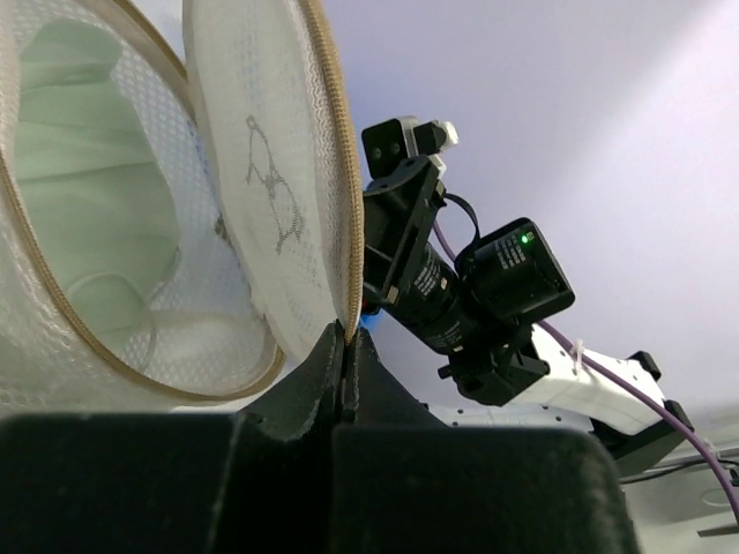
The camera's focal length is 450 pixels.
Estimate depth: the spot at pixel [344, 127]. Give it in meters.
It's about 0.127 m away.
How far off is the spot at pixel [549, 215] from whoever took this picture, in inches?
I'd estimate 29.0 in.
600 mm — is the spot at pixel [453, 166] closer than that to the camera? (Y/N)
N
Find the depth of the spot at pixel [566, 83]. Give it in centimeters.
70.0 cm or so.
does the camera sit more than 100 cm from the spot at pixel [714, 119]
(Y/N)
N
